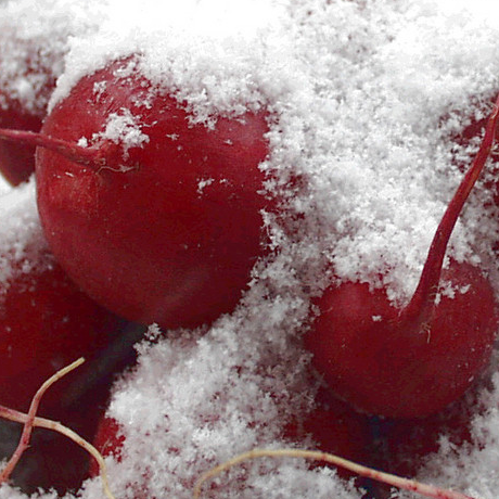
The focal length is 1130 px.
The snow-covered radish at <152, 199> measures 33 mm across.
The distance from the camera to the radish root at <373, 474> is 135 mm.
